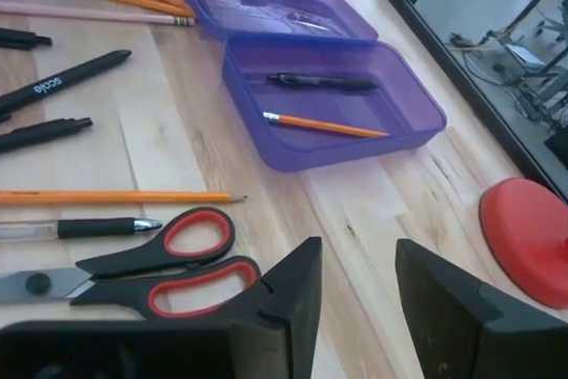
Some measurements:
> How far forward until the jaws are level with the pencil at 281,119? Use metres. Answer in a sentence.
The axial distance from the jaws to the pencil at 281,119 is 0.223m.
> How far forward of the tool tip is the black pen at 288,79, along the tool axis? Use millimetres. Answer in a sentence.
The fingertips would draw level with the black pen at 288,79 after a forward move of 271mm.
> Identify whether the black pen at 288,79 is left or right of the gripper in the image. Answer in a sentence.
Relative to the end effector, the black pen at 288,79 falls on the left.
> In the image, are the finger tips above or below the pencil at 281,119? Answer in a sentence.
The finger tips appear below the pencil at 281,119 in the image.
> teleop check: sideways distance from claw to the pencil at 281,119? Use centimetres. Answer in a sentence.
Taken left-right from the claw, the pencil at 281,119 is located 5.6cm left.
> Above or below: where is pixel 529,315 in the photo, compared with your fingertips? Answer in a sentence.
Pixel 529,315 appears below the fingertips in the photo.
